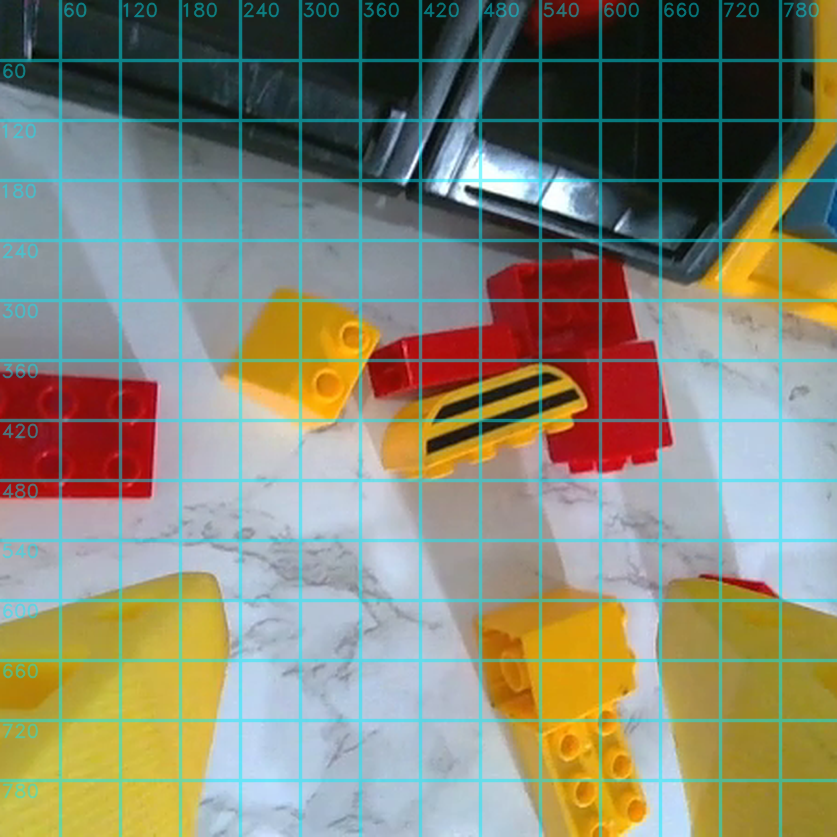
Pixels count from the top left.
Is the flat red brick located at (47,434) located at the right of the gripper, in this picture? no
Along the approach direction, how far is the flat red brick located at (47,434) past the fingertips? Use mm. 81
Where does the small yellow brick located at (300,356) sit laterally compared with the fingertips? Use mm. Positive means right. -41
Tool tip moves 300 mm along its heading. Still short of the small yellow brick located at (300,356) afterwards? no
